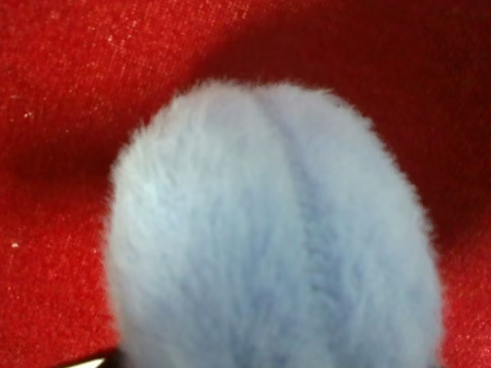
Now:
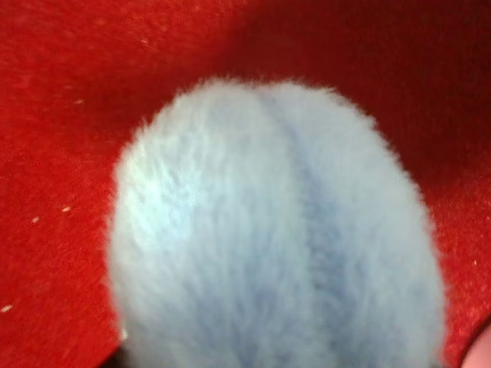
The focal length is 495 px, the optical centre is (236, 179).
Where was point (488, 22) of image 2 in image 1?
out of view
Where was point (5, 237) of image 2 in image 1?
out of view
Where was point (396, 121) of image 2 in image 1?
[419, 138]
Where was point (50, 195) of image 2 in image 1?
out of view
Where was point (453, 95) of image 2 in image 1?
[489, 106]
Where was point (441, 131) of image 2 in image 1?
[473, 149]
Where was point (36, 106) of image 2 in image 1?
out of view
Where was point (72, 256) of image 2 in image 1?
[24, 300]
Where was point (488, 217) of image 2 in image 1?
out of view
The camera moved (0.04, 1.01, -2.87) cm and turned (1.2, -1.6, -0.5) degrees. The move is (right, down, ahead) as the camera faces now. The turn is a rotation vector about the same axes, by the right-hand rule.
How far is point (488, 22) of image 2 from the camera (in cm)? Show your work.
In image 1: out of view, so can't triangulate
Estimated depth ≈ 14.1 cm
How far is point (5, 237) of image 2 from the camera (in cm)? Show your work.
In image 1: out of view, so can't triangulate
Estimated depth ≈ 16.8 cm
